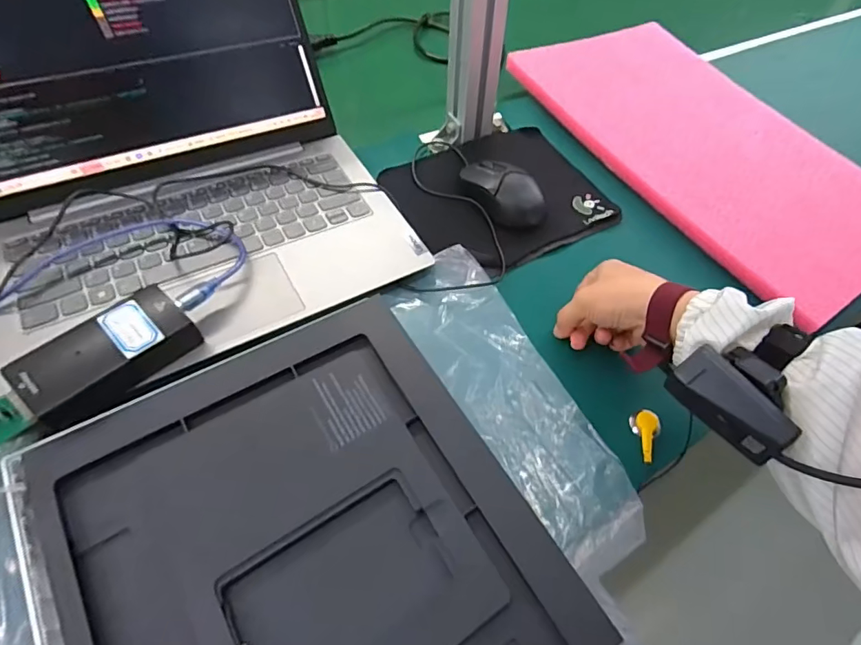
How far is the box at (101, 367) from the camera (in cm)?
33.7
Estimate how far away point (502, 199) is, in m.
0.482
